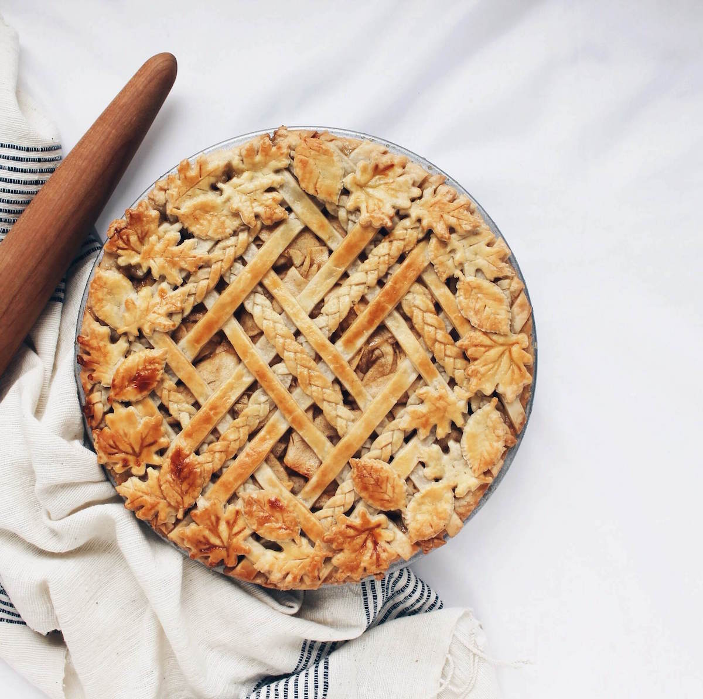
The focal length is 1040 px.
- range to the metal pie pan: 586 mm.
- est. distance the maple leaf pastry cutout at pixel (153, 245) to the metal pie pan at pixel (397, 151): 146 mm.
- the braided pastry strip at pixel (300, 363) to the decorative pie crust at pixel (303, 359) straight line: 3 mm.
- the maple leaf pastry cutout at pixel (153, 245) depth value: 557 mm.
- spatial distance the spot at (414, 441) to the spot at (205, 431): 113 mm.
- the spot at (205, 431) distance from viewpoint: 560 mm.
